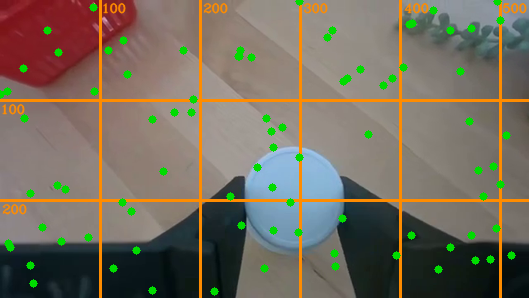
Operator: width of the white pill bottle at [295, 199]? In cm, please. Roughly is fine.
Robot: 3 cm.
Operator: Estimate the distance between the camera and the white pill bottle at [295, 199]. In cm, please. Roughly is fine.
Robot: 9 cm.
